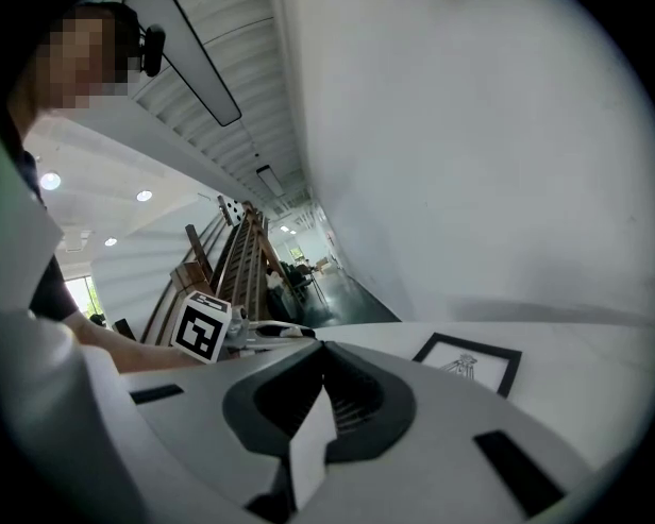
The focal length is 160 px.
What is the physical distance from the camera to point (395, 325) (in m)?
0.363

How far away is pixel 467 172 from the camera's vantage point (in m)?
0.274

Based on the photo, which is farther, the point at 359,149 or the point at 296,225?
the point at 296,225

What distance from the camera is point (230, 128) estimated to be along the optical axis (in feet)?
4.335

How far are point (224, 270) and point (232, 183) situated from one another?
1623mm

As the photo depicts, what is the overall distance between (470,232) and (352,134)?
69.7 centimetres

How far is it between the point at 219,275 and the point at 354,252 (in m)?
2.789

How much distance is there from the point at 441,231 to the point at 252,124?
221.2cm

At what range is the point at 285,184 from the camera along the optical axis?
135.47 inches

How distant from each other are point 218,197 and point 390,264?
600.7 centimetres

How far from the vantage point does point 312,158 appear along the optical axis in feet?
5.803

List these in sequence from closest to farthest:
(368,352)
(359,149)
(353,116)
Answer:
(368,352) → (353,116) → (359,149)

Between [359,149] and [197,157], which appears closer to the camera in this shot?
[359,149]

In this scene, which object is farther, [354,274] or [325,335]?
[354,274]

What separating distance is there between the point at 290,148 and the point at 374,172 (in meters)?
2.306

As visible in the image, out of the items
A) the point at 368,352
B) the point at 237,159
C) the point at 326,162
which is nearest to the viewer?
the point at 368,352

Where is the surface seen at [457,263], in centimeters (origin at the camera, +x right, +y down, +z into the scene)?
(42.3, 0.3, 43.8)

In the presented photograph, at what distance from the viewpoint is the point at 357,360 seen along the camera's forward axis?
0.253ft

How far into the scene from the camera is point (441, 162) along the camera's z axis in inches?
12.94

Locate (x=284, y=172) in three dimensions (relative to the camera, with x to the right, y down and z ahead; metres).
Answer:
(-0.882, -1.834, 2.988)

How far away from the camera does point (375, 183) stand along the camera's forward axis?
0.731m

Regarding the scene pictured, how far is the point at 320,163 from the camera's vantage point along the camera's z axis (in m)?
1.518

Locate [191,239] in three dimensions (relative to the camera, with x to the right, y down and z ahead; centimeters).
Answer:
(-287.4, -47.5, 279.7)
